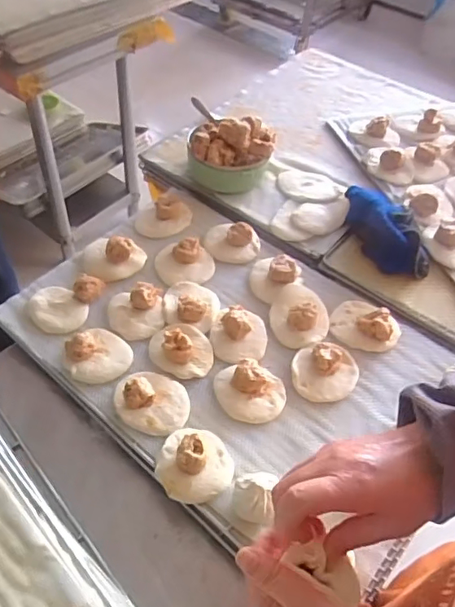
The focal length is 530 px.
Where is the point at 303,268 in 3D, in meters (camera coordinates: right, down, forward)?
(0.116, -0.053, 0.849)

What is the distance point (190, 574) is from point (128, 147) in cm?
163.1

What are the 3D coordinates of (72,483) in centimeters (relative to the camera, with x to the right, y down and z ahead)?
(-19.5, 22.5, 63.4)

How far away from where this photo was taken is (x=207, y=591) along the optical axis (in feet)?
1.882

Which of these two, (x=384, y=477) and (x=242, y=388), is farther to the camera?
(x=242, y=388)

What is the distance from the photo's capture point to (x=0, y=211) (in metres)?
1.660

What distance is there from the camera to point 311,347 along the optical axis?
735mm

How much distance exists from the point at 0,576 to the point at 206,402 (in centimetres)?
30.7

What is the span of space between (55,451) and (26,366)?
0.473 feet

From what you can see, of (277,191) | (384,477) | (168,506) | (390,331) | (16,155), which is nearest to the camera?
(384,477)

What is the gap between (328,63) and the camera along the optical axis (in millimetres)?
1281

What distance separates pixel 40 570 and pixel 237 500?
0.214 meters

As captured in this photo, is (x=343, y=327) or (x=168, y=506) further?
(x=343, y=327)

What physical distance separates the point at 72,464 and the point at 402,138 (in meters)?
0.873

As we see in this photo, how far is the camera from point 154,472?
0.619 metres

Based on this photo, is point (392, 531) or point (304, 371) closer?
point (392, 531)

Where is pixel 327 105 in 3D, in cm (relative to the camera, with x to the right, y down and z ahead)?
(20.8, -41.9, 116.5)

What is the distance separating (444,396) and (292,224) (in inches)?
21.74

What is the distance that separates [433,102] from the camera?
119.0 centimetres

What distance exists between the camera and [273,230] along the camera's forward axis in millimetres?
878

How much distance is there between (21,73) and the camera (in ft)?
4.309

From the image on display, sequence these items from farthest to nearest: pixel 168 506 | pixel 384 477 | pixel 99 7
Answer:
pixel 99 7 → pixel 168 506 → pixel 384 477

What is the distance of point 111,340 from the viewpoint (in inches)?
28.03
